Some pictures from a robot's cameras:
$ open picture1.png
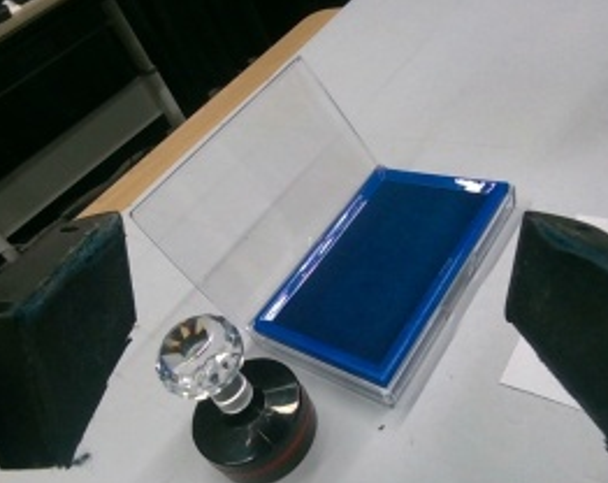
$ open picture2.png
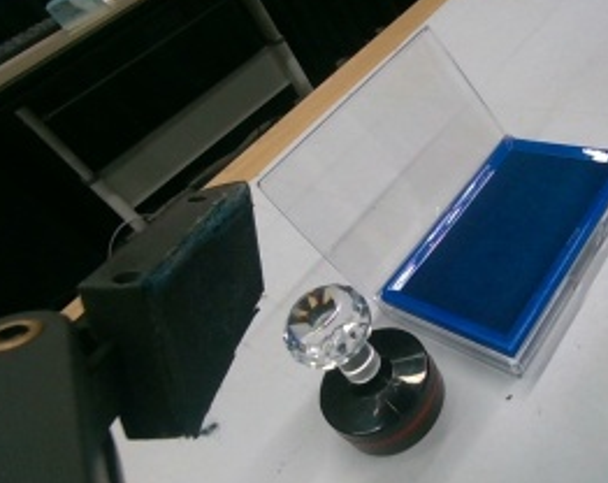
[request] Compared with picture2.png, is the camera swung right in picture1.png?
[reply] Yes
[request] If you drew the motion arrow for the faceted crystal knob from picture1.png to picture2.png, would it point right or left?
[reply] Right
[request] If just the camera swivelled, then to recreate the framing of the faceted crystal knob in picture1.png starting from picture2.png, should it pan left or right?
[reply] Right
